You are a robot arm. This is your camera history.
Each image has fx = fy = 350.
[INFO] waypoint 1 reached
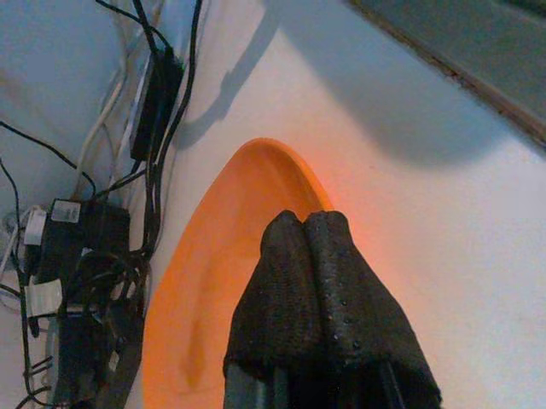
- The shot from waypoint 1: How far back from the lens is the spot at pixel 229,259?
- 8.4 inches
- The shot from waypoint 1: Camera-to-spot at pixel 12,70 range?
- 14.7 inches
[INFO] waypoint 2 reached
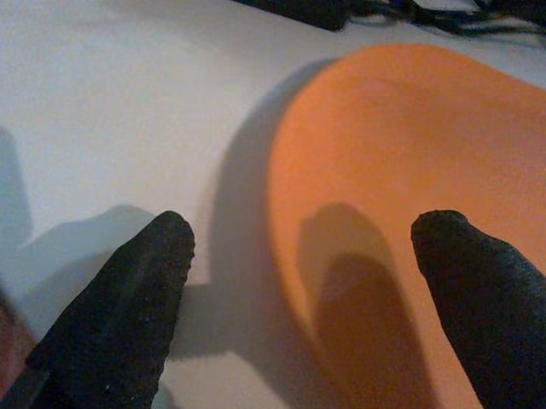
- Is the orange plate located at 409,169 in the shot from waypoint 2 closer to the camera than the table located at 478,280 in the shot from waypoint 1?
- no
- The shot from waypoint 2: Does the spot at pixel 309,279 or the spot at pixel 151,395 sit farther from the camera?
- the spot at pixel 309,279
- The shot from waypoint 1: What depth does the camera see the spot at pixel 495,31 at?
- 3.9 inches
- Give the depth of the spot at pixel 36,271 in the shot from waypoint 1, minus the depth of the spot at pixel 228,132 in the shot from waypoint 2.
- 11.7 inches
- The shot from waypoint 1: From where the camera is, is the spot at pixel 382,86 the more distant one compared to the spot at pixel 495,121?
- yes
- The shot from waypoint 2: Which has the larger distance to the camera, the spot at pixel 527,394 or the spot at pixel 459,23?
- the spot at pixel 459,23
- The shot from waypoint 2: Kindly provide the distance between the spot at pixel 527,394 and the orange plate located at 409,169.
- 4.0 inches
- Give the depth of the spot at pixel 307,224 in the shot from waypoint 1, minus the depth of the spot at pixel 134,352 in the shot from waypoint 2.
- 1.0 inches
